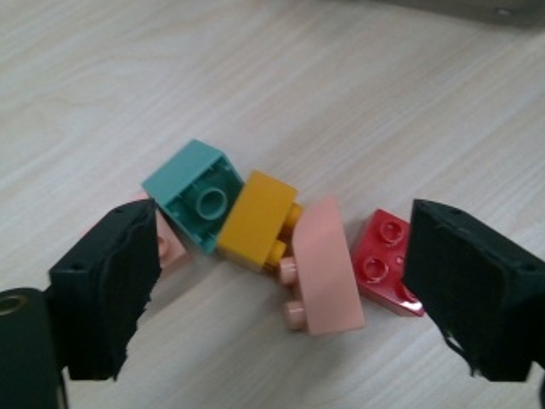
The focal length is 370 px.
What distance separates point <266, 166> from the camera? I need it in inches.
6.9 inches
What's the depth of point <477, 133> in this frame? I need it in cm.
18.2 centimeters
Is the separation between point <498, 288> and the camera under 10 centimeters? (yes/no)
Yes
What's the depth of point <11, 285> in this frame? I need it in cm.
15.5 centimeters
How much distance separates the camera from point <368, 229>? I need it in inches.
5.8 inches
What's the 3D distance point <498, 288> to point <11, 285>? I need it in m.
0.180 meters
